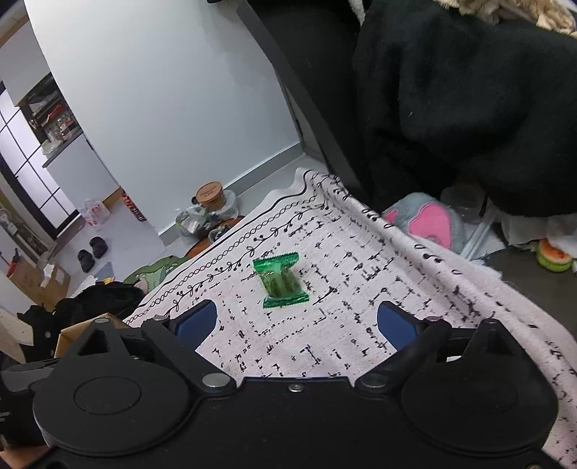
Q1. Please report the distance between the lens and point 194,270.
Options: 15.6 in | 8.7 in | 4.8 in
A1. 15.6 in

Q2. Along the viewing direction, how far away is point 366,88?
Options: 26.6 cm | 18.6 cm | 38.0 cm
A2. 26.6 cm

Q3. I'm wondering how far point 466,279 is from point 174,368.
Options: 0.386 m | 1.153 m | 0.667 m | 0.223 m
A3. 0.223 m

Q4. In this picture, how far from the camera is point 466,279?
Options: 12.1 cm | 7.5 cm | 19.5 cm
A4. 19.5 cm

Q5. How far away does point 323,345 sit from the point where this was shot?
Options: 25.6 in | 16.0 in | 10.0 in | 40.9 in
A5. 10.0 in

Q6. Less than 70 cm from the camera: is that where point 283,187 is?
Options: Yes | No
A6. No

